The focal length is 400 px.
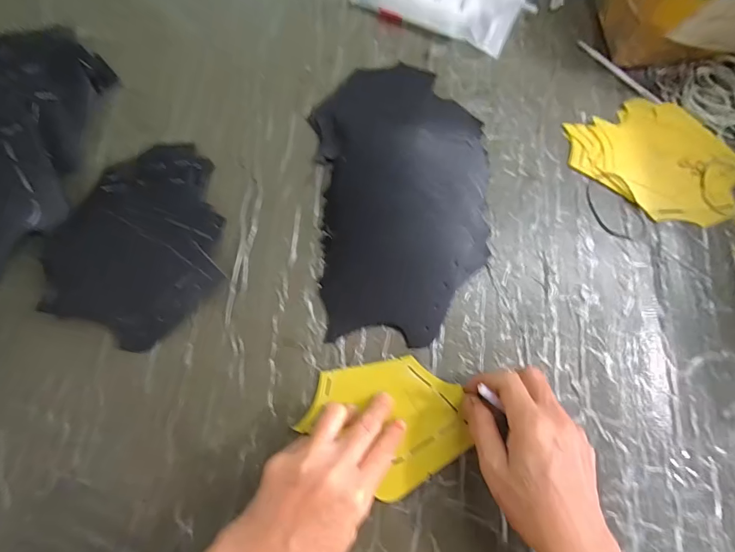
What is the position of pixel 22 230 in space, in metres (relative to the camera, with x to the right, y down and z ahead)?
(-0.313, -0.042, 0.359)

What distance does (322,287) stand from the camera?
0.361m

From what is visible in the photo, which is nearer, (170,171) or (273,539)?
(273,539)

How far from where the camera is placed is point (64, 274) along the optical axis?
339 millimetres

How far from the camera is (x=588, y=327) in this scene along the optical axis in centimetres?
35.2

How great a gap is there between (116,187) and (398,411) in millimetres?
324

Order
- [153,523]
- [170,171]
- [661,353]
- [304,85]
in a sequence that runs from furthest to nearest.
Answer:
[304,85]
[170,171]
[661,353]
[153,523]

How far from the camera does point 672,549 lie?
302mm

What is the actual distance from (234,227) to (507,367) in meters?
0.279

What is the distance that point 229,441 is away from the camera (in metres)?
0.324

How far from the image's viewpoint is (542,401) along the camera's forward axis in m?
0.284

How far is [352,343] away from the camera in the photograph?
0.349 metres

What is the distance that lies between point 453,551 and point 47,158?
0.486 m

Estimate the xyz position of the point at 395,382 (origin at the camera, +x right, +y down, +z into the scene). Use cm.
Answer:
(2.3, 9.0, 33.7)

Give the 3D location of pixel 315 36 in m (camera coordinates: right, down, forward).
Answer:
(-0.058, -0.263, 0.435)

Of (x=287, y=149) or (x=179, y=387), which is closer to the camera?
(x=179, y=387)

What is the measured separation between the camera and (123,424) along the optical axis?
32.9 cm

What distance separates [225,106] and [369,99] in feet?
0.496

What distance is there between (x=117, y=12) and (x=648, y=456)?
0.684 meters

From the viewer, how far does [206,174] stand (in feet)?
1.277

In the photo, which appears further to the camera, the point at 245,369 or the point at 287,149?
the point at 287,149

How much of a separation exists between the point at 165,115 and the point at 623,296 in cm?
47.9

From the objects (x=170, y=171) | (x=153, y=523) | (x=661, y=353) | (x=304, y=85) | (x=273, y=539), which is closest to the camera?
(x=273, y=539)
